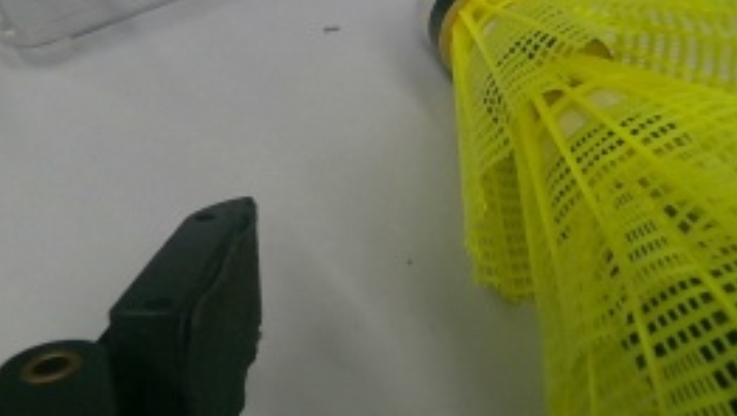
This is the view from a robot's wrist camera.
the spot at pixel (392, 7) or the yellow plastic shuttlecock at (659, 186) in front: yellow plastic shuttlecock at (659, 186)
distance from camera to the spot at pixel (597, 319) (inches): 3
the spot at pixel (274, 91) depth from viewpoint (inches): 6
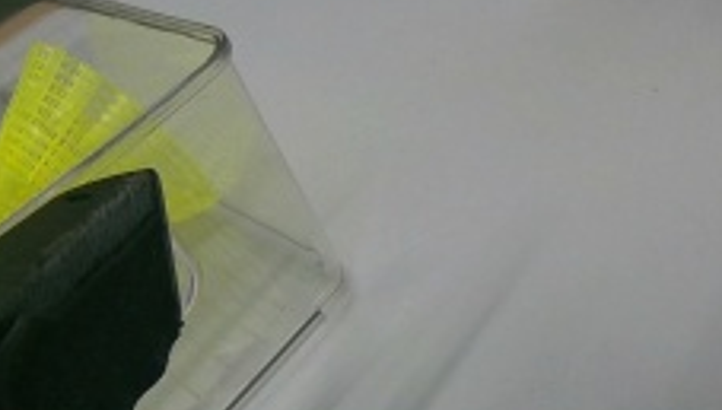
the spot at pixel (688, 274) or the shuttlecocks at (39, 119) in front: spot at pixel (688, 274)
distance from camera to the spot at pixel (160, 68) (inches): 7
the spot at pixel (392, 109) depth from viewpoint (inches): 10
